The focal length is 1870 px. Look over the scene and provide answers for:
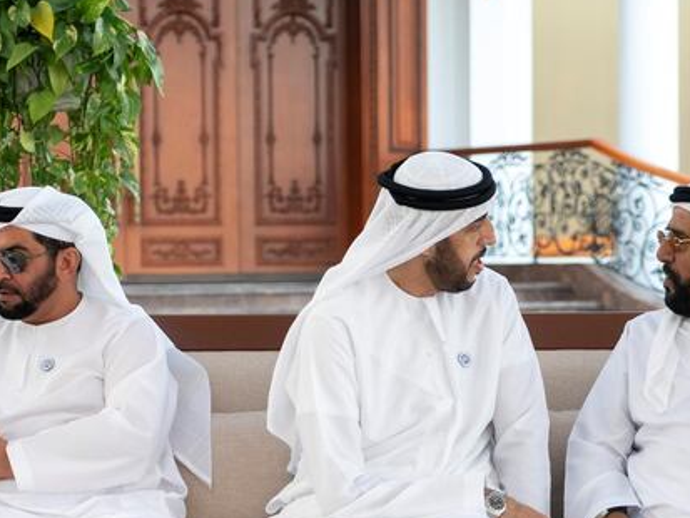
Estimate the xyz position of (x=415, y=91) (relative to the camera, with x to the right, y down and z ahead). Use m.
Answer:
(0.45, -1.09, 12.23)

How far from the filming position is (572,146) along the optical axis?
11.2 m

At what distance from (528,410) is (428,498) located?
0.34m

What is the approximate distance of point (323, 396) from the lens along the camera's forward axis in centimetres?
438

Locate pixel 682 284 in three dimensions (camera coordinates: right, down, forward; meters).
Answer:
(0.80, 0.06, 4.48)

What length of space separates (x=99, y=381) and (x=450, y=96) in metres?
8.06

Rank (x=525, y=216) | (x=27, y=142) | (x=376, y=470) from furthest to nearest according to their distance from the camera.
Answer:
(x=525, y=216), (x=27, y=142), (x=376, y=470)

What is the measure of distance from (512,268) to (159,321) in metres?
6.96

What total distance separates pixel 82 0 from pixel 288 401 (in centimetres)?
162

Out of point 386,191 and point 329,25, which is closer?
point 386,191

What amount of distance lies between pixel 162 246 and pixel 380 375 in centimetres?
795

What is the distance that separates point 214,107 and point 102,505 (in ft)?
26.5

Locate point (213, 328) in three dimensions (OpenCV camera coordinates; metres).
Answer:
(-0.34, 0.18, 4.85)

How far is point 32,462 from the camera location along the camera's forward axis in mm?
4358

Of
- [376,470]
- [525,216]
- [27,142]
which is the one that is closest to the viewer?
[376,470]

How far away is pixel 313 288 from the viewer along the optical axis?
11.5m

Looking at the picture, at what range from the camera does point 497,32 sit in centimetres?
1221

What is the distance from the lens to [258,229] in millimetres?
12422

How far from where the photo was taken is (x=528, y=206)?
38.6ft

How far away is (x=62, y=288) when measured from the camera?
4557mm

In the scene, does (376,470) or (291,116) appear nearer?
(376,470)

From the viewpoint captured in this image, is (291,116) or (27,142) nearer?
(27,142)

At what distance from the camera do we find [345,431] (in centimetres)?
436
